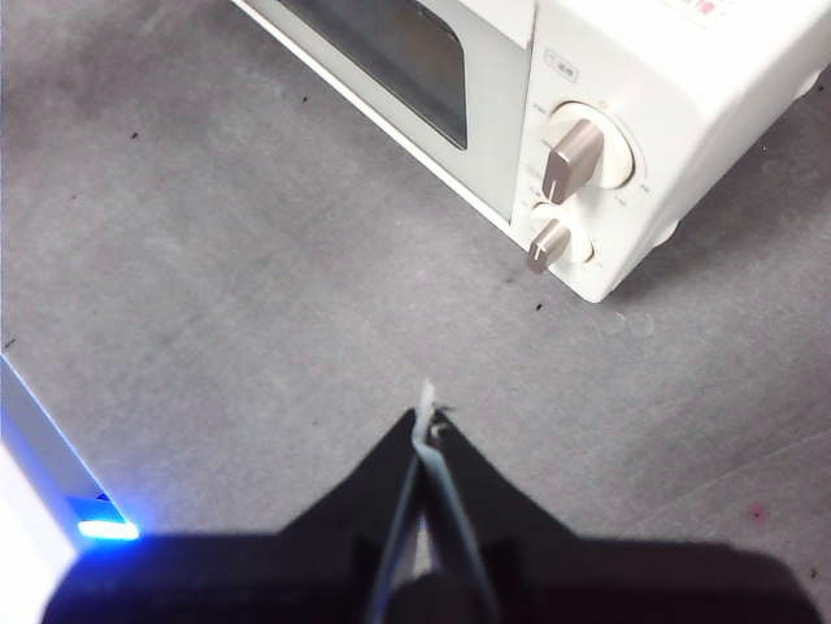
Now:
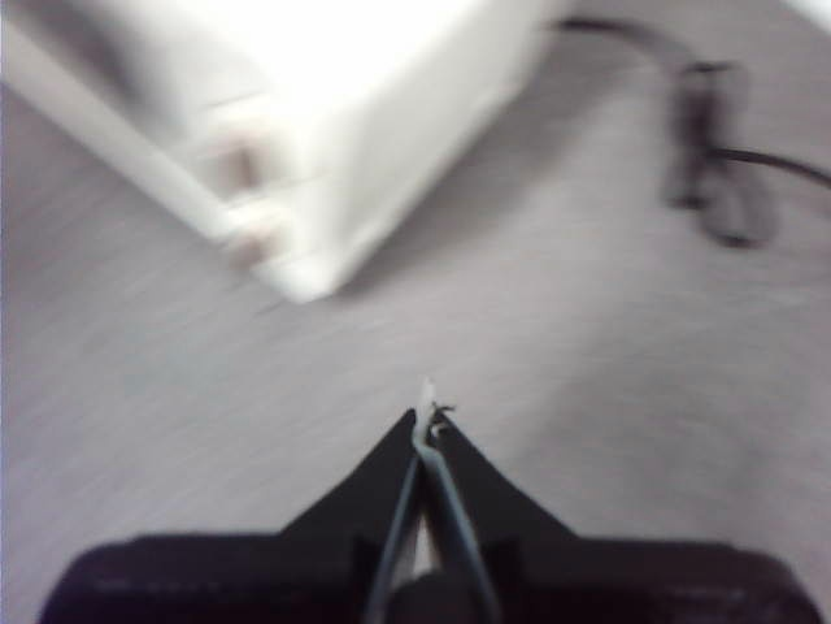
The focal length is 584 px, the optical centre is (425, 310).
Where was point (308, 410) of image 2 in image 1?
[570, 410]
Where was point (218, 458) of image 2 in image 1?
[483, 442]
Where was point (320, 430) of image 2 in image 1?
[580, 433]
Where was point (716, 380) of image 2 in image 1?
out of view
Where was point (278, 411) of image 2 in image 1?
[541, 406]
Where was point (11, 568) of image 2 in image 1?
hidden
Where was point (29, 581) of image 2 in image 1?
hidden
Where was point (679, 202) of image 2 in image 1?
out of view
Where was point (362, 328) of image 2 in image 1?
[631, 335]
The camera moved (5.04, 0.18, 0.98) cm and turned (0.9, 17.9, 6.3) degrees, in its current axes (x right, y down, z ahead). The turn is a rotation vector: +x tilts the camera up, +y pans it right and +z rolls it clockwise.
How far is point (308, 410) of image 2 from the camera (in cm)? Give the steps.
Same point in image 1: (570, 410)
Lens distortion: small
Without the rotation = (570, 410) rotated by (-0.9, -17.9, -6.3) degrees = (395, 410)
Disparity in x = 395 − 308 = 87 px
Pixels from centre = 395 − 425 = -30 px
Depth = (focal length × move right − pixels from centre × move ahead) ÷ disparity = (584 × 5.04 − (-30) × 0.98) ÷ 87 = (2943.36 − (-29.4)) ÷ 87 = 2972.76 ÷ 87 = 34.2 cm
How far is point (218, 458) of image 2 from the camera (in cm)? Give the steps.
Same point in image 1: (483, 442)
Lens distortion: small
Without the rotation = (483, 442) rotated by (-0.9, -17.9, -6.3) degrees = (314, 457)
Disparity in x = 314 − 218 = 96 px
Pixels from centre = 314 − 425 = -111 px
Depth = (focal length × move right − pixels from centre × move ahead) ÷ disparity = (584 × 5.04 − (-111) × 0.98) ÷ 96 = (2943.36 − (-108.78)) ÷ 96 = 3052.14 ÷ 96 = 31.8 cm
